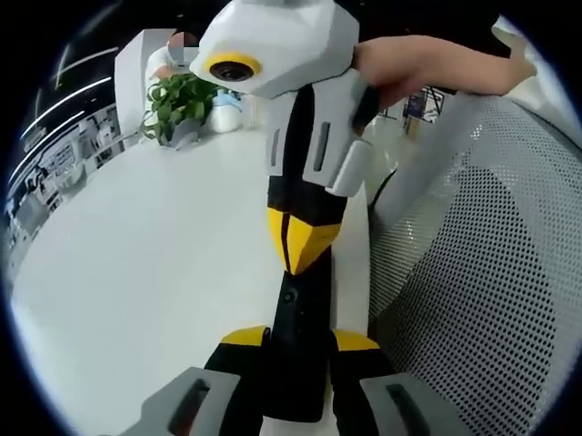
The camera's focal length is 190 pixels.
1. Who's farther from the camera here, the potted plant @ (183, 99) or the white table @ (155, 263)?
potted plant
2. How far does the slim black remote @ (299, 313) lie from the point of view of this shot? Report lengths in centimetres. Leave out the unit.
11.5
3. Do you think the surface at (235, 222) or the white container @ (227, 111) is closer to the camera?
surface at (235, 222)
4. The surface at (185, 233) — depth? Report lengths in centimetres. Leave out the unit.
19.3
